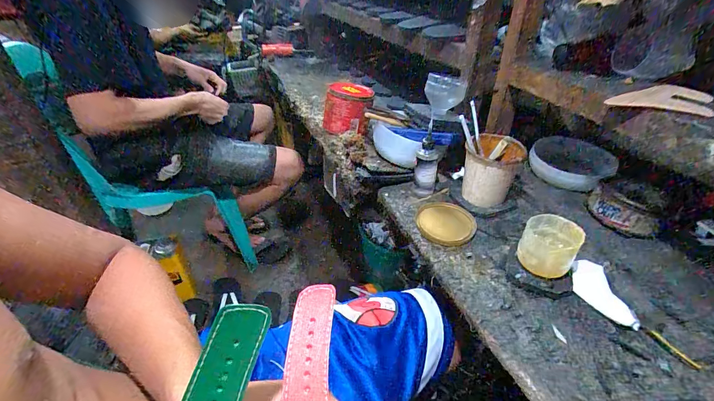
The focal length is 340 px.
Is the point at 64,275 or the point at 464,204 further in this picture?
the point at 464,204

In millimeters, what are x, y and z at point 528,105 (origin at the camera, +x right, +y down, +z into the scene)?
(289, -160, 567)

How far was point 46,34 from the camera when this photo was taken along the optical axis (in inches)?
25.68

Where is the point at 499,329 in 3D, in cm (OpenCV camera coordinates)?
(17.7, 16.1, 41.8)

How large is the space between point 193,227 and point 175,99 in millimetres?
521

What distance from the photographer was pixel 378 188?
2.158 feet

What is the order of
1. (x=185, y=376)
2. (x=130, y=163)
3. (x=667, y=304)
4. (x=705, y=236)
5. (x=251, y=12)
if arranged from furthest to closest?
(x=251, y=12) > (x=130, y=163) > (x=705, y=236) > (x=667, y=304) > (x=185, y=376)

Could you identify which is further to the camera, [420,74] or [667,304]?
[420,74]

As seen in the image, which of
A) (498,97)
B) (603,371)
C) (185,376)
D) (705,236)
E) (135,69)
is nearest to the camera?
(185,376)

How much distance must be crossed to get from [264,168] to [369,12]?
512mm

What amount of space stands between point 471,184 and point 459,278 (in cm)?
17.5

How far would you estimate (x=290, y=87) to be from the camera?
1.084 m

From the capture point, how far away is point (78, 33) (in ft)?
2.195

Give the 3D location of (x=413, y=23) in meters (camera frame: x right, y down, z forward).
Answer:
(0.126, -0.394, 0.746)

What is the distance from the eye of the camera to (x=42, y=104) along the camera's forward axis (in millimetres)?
695

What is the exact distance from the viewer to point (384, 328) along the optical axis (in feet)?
1.591

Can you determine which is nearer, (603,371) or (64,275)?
(64,275)

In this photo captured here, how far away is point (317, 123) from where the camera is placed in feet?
2.698

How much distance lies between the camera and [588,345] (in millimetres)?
391

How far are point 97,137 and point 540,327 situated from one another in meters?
0.943

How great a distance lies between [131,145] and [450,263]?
2.557 ft

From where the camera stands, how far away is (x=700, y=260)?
0.456 m

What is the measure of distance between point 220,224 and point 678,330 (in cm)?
117.0
